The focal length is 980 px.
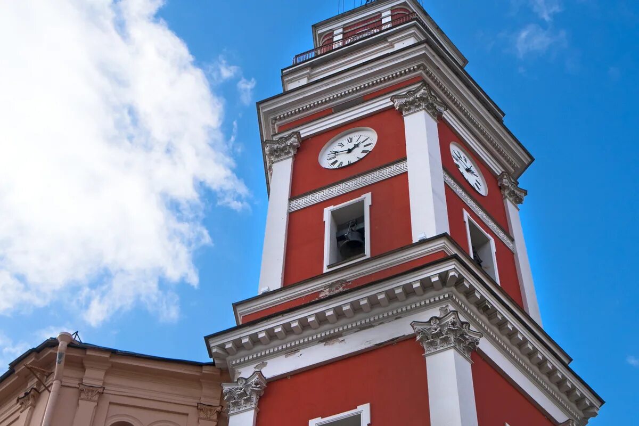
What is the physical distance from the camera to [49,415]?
21234mm

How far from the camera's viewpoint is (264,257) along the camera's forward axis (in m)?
24.8

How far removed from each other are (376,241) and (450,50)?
1401cm

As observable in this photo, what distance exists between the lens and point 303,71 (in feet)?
104

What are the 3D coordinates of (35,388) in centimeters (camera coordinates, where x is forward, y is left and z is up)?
(2248, 651, -402)

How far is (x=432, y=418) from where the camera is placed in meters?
18.3

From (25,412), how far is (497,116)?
1572 centimetres

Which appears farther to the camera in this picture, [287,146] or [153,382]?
[287,146]

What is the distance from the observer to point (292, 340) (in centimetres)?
2175

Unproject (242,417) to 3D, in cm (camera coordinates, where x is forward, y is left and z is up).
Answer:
(2075, 163, -433)

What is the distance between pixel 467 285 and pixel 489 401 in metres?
2.51

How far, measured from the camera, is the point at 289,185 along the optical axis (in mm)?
26766

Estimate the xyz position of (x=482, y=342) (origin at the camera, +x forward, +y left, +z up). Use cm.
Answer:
(2067, -343, -273)

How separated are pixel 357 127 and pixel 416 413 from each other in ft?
35.3

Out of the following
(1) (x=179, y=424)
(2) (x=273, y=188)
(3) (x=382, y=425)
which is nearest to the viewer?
(3) (x=382, y=425)

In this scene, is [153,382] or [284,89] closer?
[153,382]

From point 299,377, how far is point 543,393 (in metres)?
5.51

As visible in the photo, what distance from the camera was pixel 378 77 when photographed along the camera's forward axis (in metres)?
28.3

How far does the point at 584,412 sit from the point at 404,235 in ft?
19.2

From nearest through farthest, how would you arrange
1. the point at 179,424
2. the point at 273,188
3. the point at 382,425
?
the point at 382,425 → the point at 179,424 → the point at 273,188

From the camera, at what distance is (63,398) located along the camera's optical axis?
22094mm

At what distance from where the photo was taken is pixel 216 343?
22188mm
